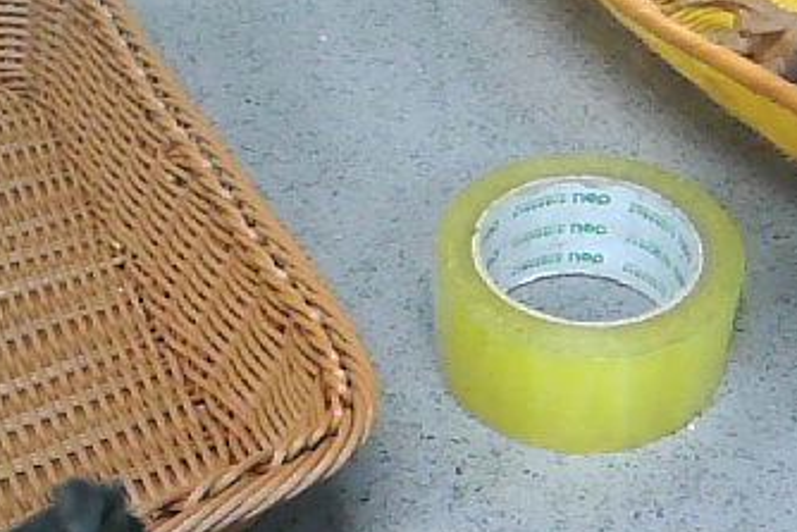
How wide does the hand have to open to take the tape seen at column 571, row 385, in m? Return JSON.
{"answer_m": 0.102}
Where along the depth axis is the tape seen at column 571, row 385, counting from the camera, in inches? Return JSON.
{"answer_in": 15.1}
